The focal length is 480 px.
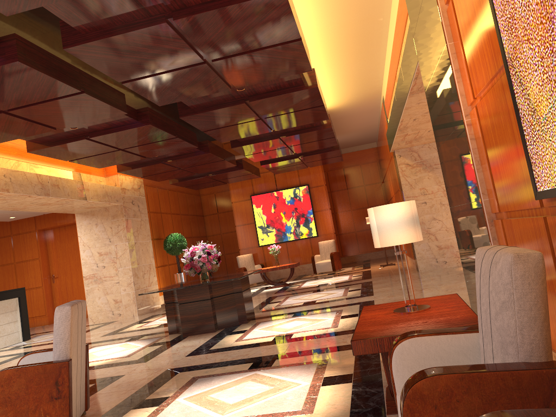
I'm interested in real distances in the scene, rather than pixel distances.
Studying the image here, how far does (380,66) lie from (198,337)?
19.8ft

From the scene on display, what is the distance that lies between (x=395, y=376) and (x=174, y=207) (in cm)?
1419

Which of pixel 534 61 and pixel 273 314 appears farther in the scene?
pixel 273 314

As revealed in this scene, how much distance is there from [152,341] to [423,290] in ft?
14.2

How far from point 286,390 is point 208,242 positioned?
49.3 ft

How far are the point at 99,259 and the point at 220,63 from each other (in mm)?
7960

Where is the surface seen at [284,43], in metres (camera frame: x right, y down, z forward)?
(0.07, -1.62, 5.33)

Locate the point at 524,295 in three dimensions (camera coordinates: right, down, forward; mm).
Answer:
(884, 382, 1728)

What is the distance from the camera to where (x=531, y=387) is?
1619 millimetres

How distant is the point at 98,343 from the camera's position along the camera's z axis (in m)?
8.15

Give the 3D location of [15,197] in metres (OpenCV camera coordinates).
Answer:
(-4.66, 0.14, 8.54)

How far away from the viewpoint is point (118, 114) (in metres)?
6.71

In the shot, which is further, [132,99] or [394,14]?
[132,99]

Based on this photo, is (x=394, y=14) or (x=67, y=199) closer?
(x=394, y=14)

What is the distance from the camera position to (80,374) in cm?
383

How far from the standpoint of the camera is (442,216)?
34.3ft

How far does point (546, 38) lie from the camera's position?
6.30 feet

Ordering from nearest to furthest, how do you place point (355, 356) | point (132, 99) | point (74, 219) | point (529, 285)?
point (529, 285), point (355, 356), point (132, 99), point (74, 219)

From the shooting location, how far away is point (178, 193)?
16543 mm

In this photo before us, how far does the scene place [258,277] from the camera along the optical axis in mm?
14982

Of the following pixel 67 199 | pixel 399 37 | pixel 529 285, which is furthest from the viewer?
pixel 67 199

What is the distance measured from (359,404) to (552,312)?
4.42 ft

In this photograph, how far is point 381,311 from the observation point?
3.45 metres
